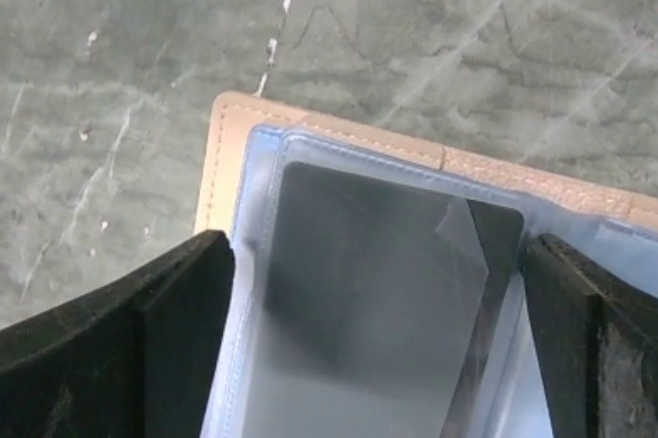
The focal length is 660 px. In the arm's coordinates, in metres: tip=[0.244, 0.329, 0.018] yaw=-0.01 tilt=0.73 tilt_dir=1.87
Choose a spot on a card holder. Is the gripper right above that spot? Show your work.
Card holder: pixel (378, 395)
Spot straight below the gripper: (390, 242)
Error right in the picture ≈ -0.003 m
Error up in the picture ≈ -0.038 m
Picture right, in the arm's axes = (cos(yaw), sin(yaw)) = (cos(-0.01), sin(-0.01)) = (1.000, -0.010)
Picture up, in the arm's axes = (-sin(yaw), cos(yaw)) = (0.010, 1.000)
Move = error right × picture right + error up × picture up = -0.003 × (1.000, -0.010) + (-0.038) × (0.010, 1.000) = (-0.003, -0.038) m
Target = tip + move = (0.244, 0.329) + (-0.003, -0.038) = (0.241, 0.291) m
Length of the move = √((-0.003)² + (-0.038)²) = 0.038 m
Lined up (within 0.02 m)? 0.038 ≥ 0.02, so no
